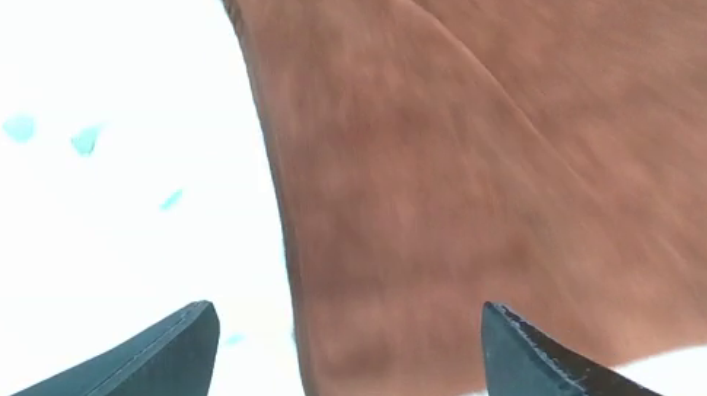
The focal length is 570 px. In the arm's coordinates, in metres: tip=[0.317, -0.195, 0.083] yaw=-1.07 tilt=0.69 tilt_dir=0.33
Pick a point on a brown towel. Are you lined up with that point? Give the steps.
Brown towel: at (545, 85)
Where the gripper would land if lowered straight down: (326, 253)
Error right in the picture ≈ 0.086 m
Error up in the picture ≈ 0.066 m
Picture right, in the arm's axes = (cos(yaw), sin(yaw)) = (cos(-1.07), sin(-1.07)) = (0.480, -0.877)
Picture up, in the arm's axes = (-sin(yaw), cos(yaw)) = (0.877, 0.480)
Move = error right × picture right + error up × picture up = 0.086 × (0.480, -0.877) + 0.066 × (0.877, 0.480) = (0.099, -0.044) m
Target = tip + move = (0.317, -0.195) + (0.099, -0.044) = (0.416, -0.239) m
Length of the move = √(0.099² + (-0.044)²) = 0.108 m
Lined up (within 0.02 m)? 0.108 ≥ 0.02, so no
